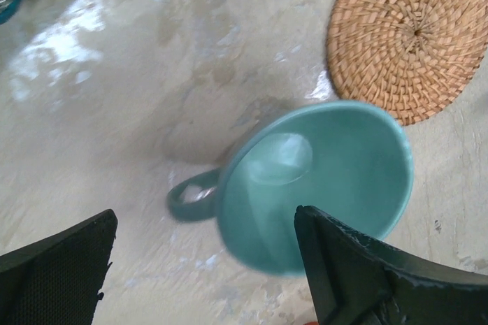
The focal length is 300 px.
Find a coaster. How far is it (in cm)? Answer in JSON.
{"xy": [414, 52], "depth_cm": 17.6}
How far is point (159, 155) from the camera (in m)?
0.178
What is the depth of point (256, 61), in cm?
16.9
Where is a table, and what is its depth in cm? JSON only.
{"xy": [66, 133], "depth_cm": 16.5}
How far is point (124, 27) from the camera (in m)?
0.152
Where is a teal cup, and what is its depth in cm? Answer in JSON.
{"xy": [317, 188], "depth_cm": 18.3}
